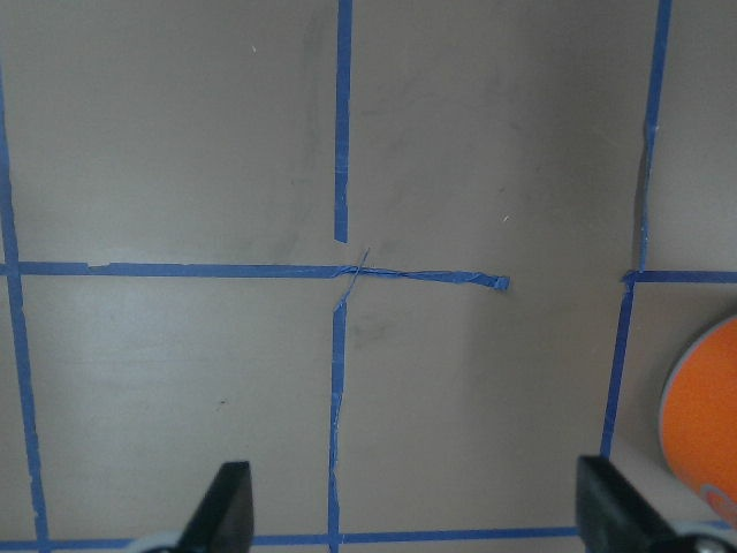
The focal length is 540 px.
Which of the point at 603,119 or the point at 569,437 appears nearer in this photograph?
the point at 603,119

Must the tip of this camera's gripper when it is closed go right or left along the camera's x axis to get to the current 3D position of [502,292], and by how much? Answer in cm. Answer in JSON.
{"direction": "right", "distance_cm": 9.4}

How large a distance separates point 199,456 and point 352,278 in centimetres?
19.5

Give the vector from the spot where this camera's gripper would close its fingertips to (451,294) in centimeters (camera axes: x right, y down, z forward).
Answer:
(5.3, -4.5, 26.5)

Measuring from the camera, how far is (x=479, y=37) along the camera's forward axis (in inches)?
15.14

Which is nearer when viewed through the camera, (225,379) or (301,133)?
(301,133)

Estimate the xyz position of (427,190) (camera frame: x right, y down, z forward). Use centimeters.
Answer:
(4.4, -6.7, 40.6)

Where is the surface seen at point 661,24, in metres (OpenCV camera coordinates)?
(0.215, -0.187, 0.392)

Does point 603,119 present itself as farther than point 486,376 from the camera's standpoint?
No

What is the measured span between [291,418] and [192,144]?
0.745 feet

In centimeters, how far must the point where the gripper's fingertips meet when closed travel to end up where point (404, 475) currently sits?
31.7

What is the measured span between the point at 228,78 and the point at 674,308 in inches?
15.53

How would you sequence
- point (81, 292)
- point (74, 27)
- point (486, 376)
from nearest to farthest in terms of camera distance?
point (74, 27) → point (81, 292) → point (486, 376)

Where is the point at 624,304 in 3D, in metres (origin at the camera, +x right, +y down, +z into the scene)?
(0.209, 0.022, 0.438)

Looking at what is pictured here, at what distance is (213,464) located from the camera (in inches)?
17.37

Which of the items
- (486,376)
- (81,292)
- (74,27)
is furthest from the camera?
(486,376)

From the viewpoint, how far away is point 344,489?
17.91 inches

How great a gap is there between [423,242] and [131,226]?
0.218 metres

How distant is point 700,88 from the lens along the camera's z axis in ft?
1.326

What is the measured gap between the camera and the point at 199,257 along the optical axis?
0.404 m

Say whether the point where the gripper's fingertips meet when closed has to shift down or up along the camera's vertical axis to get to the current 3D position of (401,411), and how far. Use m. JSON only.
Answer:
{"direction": "down", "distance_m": 0.053}

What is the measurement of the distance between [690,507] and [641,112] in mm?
356

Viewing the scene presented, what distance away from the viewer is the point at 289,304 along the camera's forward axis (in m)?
0.417

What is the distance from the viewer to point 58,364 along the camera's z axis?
1.356ft

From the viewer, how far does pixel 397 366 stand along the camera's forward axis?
0.435m

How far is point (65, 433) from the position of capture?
42.6cm

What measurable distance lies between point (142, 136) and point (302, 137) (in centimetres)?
11.4
